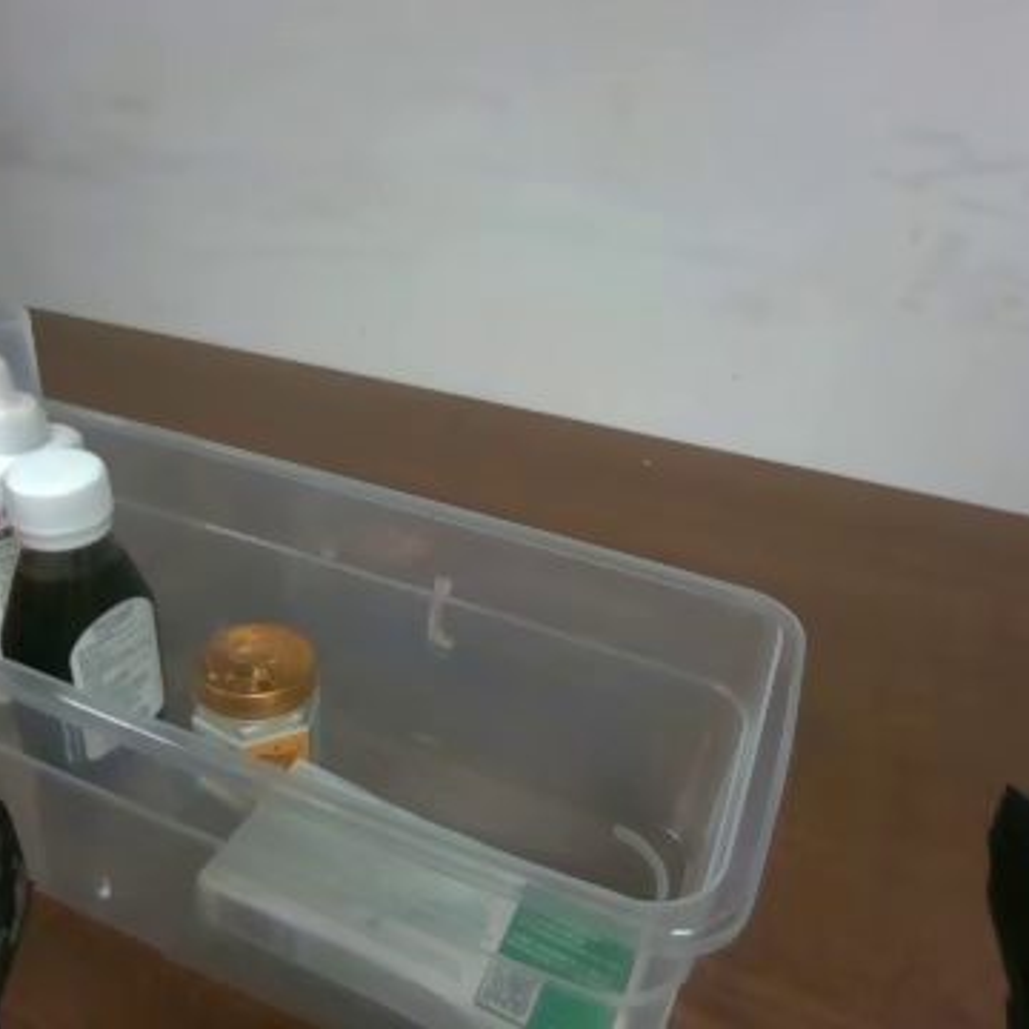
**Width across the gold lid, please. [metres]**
Best guess: 0.038 metres.

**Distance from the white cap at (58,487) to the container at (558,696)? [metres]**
About 0.171 metres, straight-line.

